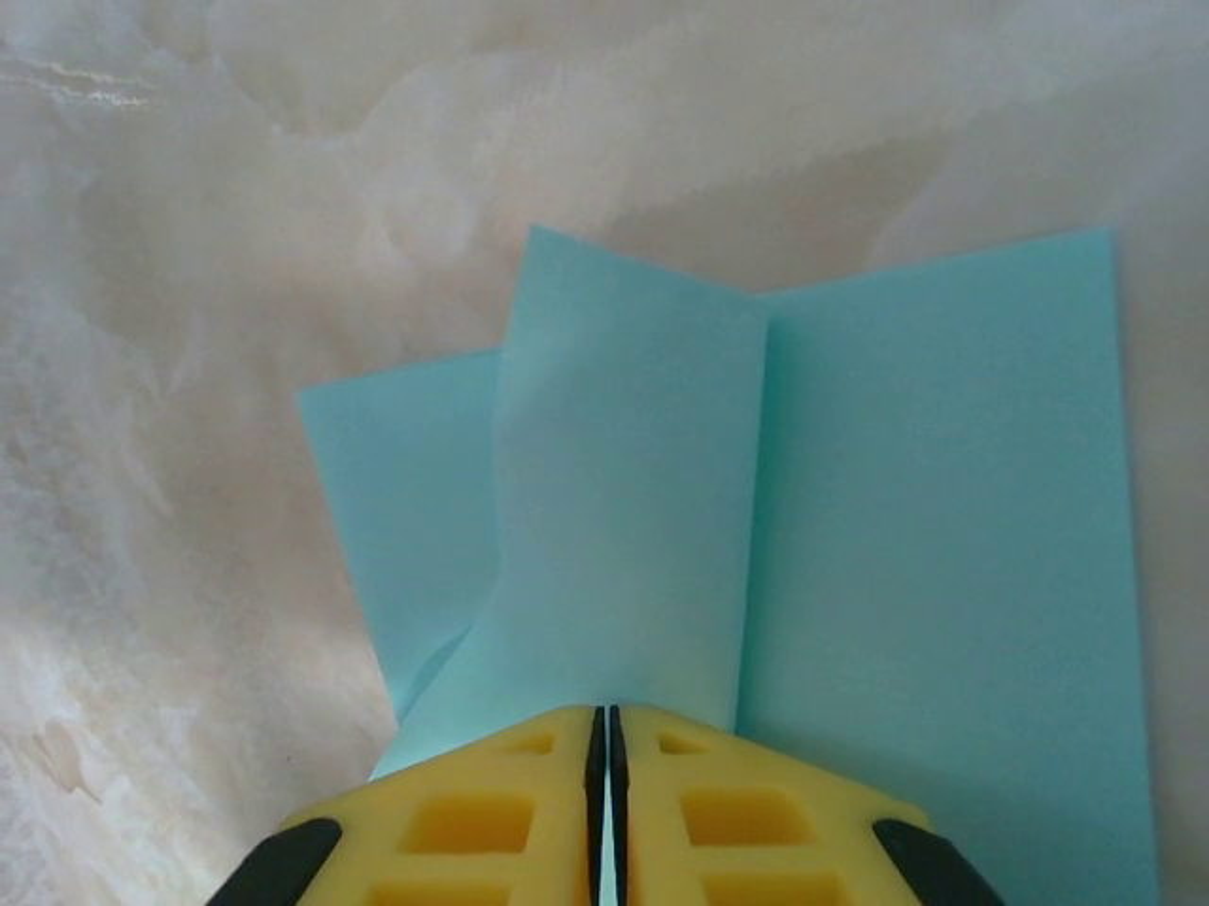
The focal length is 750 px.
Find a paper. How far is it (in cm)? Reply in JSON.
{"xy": [941, 642], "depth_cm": 7.1}
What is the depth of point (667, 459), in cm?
8.5
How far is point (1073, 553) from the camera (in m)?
0.063
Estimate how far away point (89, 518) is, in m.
0.175
